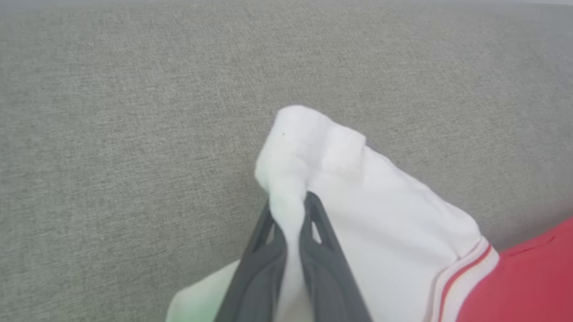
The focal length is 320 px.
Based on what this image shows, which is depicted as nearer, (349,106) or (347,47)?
(349,106)

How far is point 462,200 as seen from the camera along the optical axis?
0.688 feet

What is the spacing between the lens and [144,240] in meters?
0.162

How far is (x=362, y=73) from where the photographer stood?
248mm

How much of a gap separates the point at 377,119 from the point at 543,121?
0.169 m

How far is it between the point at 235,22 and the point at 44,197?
174 millimetres

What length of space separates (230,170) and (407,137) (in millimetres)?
126

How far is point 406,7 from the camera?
1.021 feet

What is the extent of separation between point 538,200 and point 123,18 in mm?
331

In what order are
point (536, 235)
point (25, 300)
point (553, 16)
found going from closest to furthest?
1. point (25, 300)
2. point (536, 235)
3. point (553, 16)

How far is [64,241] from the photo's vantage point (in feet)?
0.510

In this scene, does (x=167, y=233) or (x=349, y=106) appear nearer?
(x=167, y=233)

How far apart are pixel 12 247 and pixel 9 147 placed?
56 millimetres

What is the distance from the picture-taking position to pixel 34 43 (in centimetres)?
20.9

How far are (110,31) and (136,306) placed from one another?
0.181 metres

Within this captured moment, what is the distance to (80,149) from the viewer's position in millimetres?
179

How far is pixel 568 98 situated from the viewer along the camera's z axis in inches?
11.65

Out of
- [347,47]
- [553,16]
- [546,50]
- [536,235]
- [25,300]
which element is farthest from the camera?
[553,16]

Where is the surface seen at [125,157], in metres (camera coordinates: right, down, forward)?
(-0.089, -0.002, 0.181)

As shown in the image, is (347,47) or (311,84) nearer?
(311,84)

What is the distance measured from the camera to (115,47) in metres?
0.219

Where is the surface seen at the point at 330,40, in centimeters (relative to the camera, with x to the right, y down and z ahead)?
(3.5, -9.8, 26.1)

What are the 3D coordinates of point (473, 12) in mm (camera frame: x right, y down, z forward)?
(201, -161, 336)
